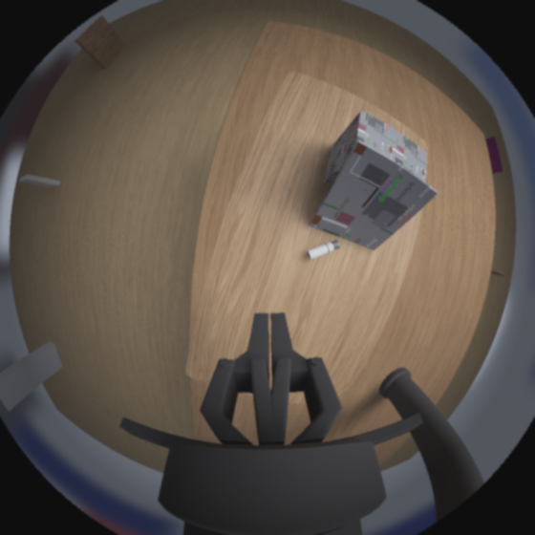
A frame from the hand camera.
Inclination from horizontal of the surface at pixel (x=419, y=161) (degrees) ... 0
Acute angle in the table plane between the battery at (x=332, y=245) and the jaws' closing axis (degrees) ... 20
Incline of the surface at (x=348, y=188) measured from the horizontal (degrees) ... 56
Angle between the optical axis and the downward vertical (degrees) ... 9
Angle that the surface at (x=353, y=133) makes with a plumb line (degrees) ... 0
